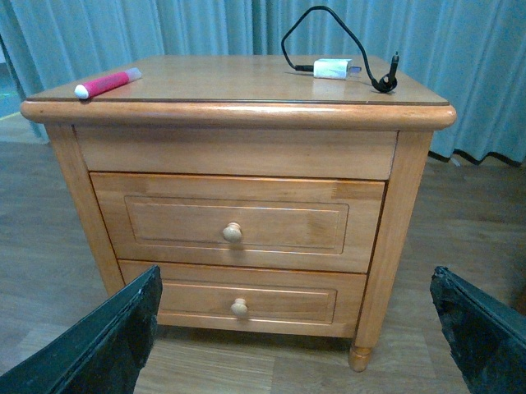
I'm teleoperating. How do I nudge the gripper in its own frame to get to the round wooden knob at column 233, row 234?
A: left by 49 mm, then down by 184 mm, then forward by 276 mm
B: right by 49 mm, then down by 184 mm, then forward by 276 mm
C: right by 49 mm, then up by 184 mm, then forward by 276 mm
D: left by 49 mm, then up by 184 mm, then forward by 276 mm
A
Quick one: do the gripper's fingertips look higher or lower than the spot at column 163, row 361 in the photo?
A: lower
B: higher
B
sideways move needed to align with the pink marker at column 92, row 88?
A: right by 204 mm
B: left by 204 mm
B
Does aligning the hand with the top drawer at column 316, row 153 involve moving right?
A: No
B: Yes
B
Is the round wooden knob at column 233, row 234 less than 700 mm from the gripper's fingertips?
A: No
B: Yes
B
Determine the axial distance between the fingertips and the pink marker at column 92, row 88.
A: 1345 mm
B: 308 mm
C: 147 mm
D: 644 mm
B
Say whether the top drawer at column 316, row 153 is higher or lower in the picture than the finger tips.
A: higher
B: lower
A
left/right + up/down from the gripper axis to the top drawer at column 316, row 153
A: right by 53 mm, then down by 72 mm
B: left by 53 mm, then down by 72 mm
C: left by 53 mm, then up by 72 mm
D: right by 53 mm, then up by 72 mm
A
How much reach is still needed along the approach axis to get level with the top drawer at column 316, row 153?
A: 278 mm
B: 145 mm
A
